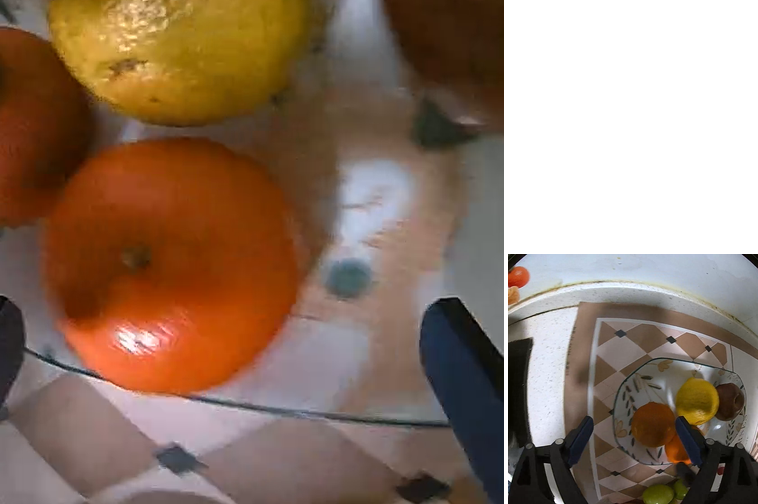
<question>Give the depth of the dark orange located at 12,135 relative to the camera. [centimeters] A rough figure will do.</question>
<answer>13cm.</answer>
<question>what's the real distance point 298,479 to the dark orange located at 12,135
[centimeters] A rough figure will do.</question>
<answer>14cm.</answer>
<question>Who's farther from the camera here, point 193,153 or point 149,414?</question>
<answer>Point 149,414.</answer>
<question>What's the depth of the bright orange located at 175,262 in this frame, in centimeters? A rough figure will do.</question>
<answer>11cm.</answer>
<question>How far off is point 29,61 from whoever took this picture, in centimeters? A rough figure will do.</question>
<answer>14cm.</answer>
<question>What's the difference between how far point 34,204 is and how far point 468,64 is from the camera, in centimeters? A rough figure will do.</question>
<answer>6cm.</answer>
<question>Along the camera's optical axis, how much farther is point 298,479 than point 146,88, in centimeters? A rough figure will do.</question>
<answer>7cm.</answer>
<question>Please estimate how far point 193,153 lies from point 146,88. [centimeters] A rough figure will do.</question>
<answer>2cm.</answer>
